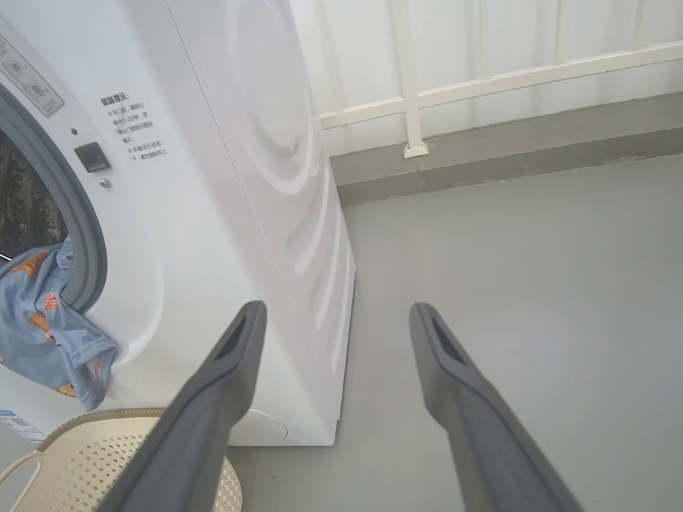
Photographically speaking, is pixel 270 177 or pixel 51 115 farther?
pixel 270 177

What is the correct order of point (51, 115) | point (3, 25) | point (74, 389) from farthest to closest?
1. point (74, 389)
2. point (51, 115)
3. point (3, 25)

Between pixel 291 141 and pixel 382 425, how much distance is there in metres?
0.430

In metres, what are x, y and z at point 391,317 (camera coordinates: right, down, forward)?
(0.097, 0.124, 0.727)

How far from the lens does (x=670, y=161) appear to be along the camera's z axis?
0.952 m

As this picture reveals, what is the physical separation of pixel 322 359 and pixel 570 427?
1.110ft

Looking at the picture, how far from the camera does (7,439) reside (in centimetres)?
66.0

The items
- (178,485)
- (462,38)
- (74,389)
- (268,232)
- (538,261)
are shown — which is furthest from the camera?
(462,38)

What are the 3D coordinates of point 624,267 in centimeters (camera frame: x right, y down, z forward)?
(52.3, 2.1, 68.5)

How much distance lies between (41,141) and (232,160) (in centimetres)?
15.7

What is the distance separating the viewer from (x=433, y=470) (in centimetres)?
46.3

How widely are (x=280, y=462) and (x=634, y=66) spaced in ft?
4.453

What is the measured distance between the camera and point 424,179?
1.134m

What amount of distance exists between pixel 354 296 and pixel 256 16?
54.9cm

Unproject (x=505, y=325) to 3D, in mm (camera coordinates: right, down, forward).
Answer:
(284, 122, 639)

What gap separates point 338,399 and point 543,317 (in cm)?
38.2

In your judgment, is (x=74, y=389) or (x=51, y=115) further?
(x=74, y=389)

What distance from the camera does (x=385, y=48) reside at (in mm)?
1098

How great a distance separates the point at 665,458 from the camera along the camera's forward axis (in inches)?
16.03

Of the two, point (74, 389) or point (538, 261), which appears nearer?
point (74, 389)

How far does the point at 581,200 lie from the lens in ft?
2.980

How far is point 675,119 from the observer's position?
1002mm

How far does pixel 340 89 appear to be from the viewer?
117.1 cm
